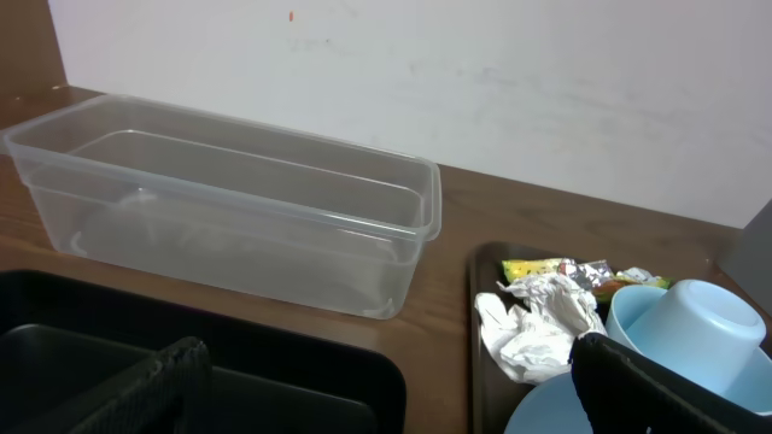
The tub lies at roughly 26cm from the camera.
